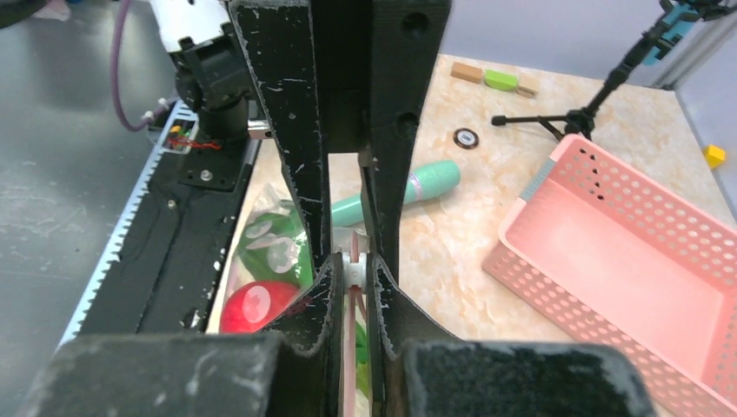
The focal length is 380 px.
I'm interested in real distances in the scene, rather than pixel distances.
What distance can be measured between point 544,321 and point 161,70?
636 millimetres

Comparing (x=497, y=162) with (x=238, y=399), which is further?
(x=497, y=162)

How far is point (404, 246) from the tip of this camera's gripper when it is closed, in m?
0.32

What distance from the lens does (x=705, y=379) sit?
0.42 meters

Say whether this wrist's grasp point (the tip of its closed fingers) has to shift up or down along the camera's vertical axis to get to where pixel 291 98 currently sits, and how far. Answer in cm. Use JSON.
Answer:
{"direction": "up", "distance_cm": 5.5}

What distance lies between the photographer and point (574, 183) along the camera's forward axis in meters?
0.53

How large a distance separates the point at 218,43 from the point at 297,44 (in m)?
0.34

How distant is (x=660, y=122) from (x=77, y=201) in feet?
2.92

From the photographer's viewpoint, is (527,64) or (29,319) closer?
(29,319)

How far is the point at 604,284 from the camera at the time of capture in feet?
1.55

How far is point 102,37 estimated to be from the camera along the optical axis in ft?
1.91

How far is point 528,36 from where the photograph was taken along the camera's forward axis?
689 mm

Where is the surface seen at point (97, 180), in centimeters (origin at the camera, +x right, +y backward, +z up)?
(-33.4, -45.8, 3.8)

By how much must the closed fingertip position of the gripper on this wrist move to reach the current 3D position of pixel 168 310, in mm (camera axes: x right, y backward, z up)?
(-208, -246, -85)

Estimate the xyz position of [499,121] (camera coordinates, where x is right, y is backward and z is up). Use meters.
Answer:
(0.204, -0.585, 0.140)

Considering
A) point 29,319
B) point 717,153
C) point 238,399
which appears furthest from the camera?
point 717,153

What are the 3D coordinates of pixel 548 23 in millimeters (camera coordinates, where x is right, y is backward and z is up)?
(323, -667, 336)

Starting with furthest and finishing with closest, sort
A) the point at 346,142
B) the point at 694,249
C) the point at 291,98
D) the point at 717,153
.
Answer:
the point at 717,153 → the point at 694,249 → the point at 346,142 → the point at 291,98

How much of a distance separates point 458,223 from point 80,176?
1.568 feet

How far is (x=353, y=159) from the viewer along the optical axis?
528mm

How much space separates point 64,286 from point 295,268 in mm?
288

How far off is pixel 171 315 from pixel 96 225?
0.15 meters

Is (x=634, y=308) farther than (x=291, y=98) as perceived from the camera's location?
Yes

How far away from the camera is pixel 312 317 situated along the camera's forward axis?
86 millimetres

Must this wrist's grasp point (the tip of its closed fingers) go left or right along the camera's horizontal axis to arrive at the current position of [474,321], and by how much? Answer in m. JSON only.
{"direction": "right", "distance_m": 0.125}

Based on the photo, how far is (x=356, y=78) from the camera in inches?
5.45

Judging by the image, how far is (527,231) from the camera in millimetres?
499
